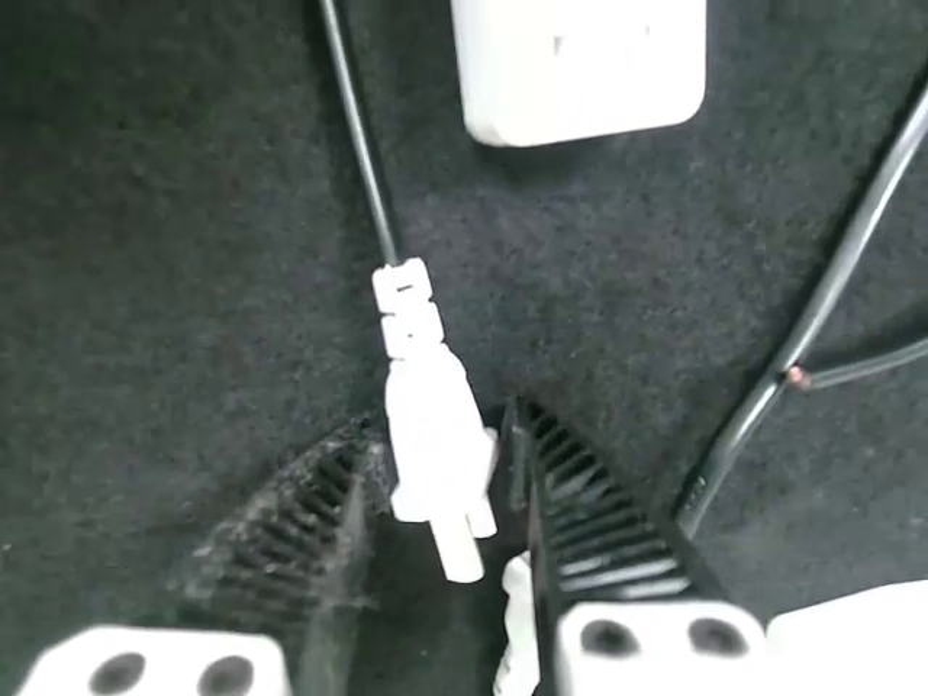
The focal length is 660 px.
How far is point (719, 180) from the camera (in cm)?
11.7
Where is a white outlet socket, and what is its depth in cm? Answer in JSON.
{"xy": [580, 65], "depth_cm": 8.4}
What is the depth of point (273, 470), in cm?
11.6
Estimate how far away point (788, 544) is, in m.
0.151
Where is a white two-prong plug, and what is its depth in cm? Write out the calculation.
Pixel: (431, 428)
Opposite edges: (388, 424), (480, 417)
Size in the image = √((480 − 388)² + (424 − 417)²) = 92 px
True size ≈ 1.6 cm
Distance from the camera = focal length × true size ÷ size in the image = 660 × 1.6 ÷ 92 = 11.5 cm
